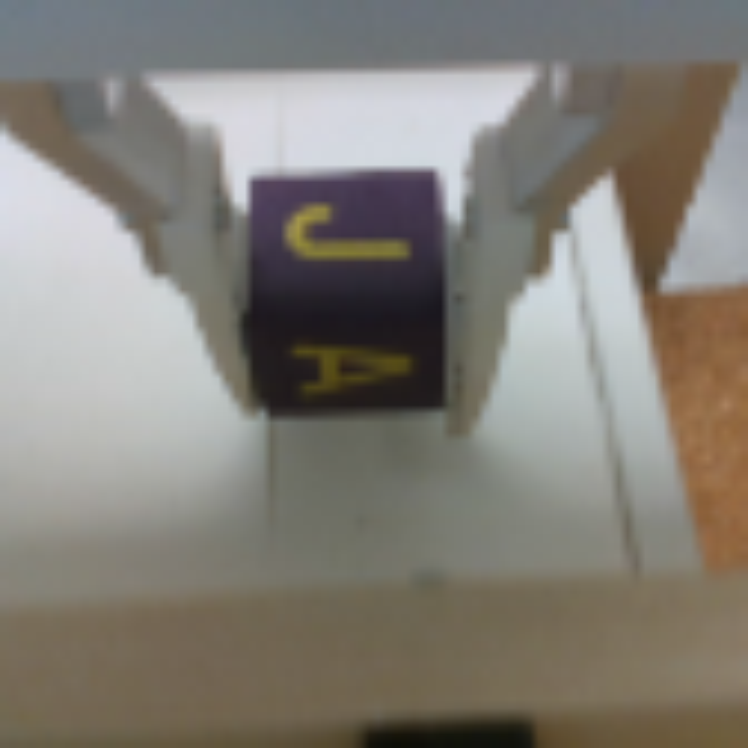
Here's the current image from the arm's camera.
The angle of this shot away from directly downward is 32 deg.
